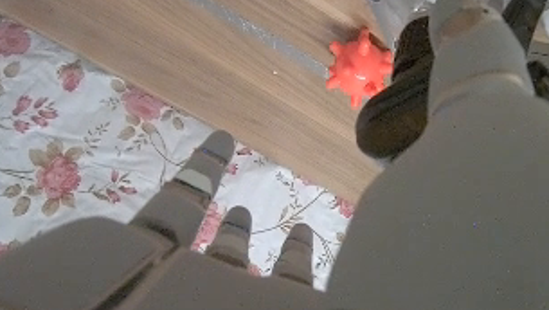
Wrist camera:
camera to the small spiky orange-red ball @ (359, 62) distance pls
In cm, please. 36.7
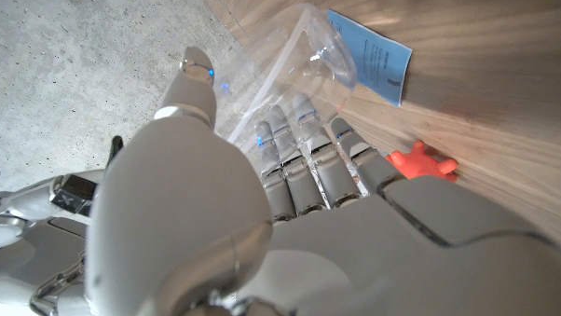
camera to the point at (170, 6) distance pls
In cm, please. 61.5
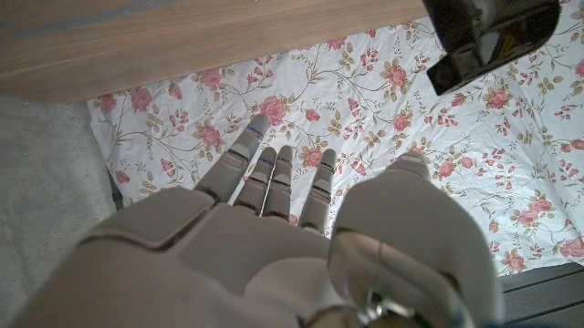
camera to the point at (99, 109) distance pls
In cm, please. 57.0
